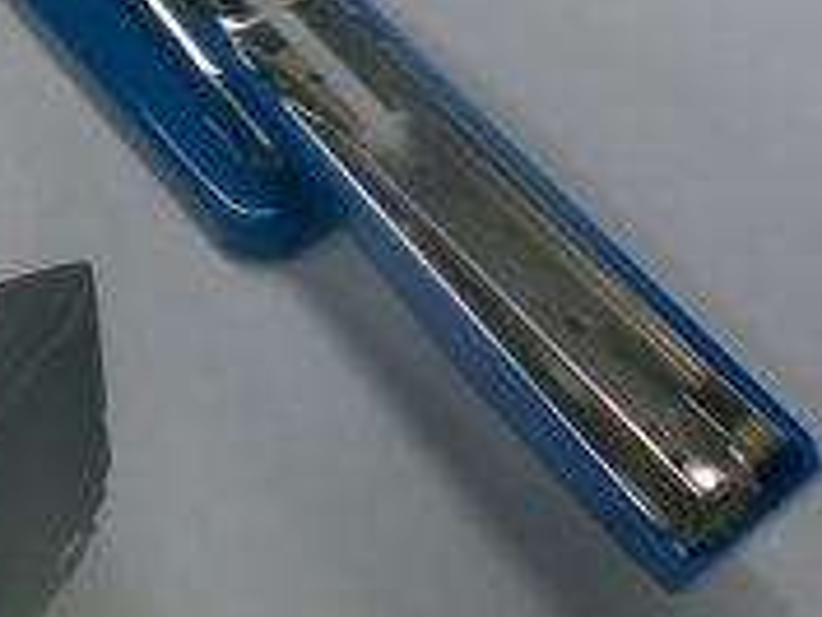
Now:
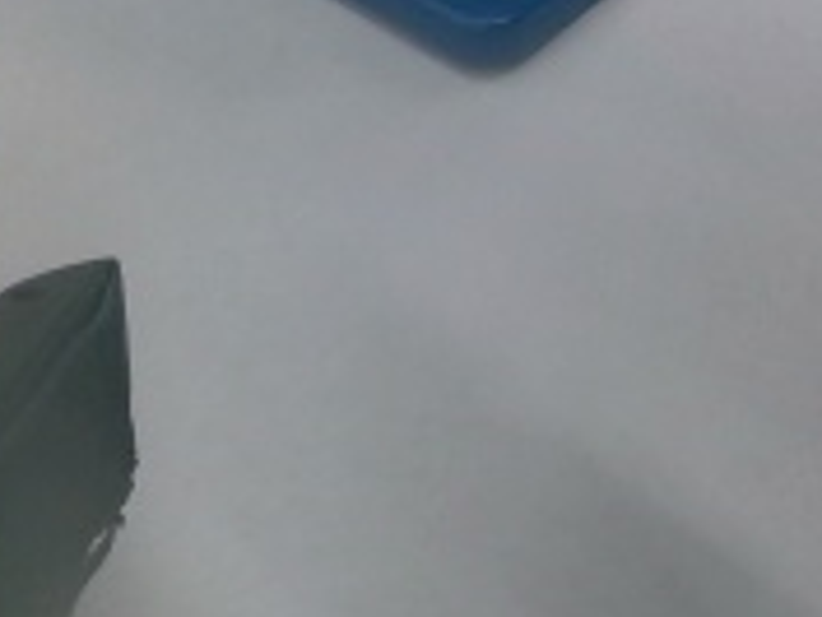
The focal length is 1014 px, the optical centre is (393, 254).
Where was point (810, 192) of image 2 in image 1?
hidden
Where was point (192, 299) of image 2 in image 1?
out of view
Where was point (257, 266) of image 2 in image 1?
out of view
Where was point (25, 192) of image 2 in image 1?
out of view
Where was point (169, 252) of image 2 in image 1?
out of view
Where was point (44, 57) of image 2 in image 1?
out of view
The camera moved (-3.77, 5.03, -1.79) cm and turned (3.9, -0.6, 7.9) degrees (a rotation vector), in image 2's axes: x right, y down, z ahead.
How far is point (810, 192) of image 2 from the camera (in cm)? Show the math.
Same point in image 1: hidden, so can't triangulate
Depth ≈ 16.8 cm
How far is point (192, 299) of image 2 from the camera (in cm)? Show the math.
Same point in image 1: out of view, so can't triangulate
Depth ≈ 17.1 cm
